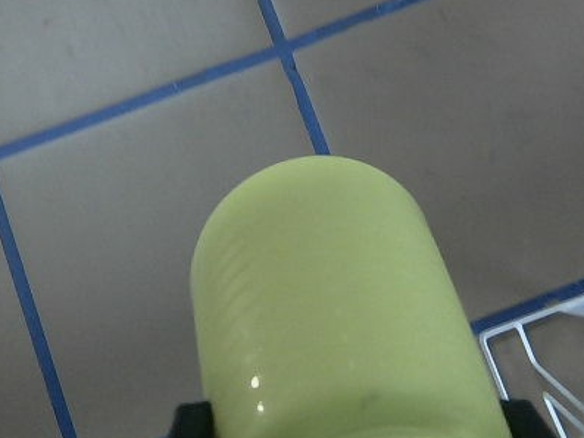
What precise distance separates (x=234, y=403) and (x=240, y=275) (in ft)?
0.099

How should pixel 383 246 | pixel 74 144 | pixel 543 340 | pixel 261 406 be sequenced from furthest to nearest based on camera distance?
pixel 74 144 → pixel 543 340 → pixel 383 246 → pixel 261 406

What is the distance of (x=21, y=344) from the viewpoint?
19.96 inches

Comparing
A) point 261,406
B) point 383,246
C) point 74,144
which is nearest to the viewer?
point 261,406

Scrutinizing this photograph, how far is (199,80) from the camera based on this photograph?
51.4cm

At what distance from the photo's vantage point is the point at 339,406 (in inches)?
4.81

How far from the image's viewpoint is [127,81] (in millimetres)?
517

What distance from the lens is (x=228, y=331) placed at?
0.484 feet

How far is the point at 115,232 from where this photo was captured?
50.9cm

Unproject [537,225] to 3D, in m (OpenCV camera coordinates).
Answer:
(0.177, 0.005, 0.490)

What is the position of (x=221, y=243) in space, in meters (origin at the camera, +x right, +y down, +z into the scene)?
(-0.017, 0.006, 0.167)

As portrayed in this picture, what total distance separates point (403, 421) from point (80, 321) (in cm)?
42.4

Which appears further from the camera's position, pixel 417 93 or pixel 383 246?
pixel 417 93

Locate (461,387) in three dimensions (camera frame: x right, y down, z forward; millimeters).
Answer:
(32, 32, 130)

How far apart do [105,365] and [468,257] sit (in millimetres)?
273

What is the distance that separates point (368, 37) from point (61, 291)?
0.296 metres

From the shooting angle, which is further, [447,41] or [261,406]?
[447,41]

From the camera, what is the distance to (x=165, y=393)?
49.8 centimetres

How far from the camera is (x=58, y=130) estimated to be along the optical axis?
1.699 feet

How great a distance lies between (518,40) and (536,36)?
13mm

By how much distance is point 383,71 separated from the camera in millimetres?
506

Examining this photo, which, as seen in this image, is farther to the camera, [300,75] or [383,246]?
[300,75]

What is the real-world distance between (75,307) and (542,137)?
363mm
